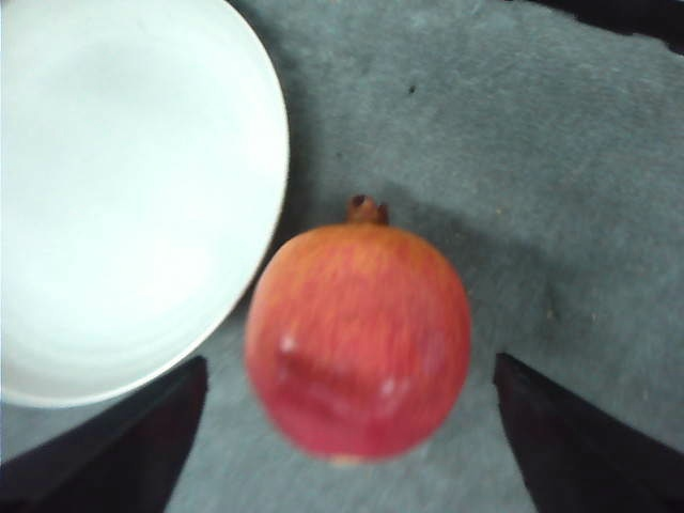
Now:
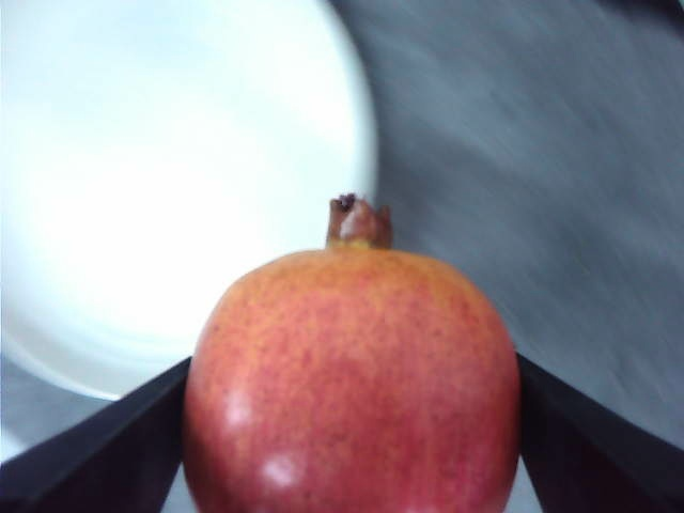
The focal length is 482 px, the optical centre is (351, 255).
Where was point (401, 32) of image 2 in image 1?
[301, 37]
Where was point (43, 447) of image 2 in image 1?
on the gripper
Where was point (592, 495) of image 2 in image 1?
on the gripper
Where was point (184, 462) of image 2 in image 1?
on the gripper
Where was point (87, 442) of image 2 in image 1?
on the gripper
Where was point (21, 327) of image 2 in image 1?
out of view
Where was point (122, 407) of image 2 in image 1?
on the gripper
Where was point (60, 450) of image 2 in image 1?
on the gripper
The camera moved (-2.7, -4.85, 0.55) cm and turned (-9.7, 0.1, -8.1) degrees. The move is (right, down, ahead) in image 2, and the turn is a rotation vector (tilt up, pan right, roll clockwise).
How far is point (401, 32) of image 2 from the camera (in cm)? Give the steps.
Same point in image 1: (301, 37)
Lens distortion: small
Without the rotation = (301, 37) rotated by (9.7, -0.1, 8.1) degrees = (336, -76)
Disparity in y = -76 - 32 = -108 px
Pixels from centre = -76 - 255 = -331 px
Depth = (focal length * move down - pixels from centre * move ahead) / disparity = (482 * (-4.85) - (-331) * 0.55) / (-108) = (-2337.7 - (-182.05)) / (-108) = -2155.65 / (-108) = 20.0 cm
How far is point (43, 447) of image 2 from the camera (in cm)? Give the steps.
Same point in image 1: it moves with the camera, so can't triangulate
Depth ~ 8.1 cm
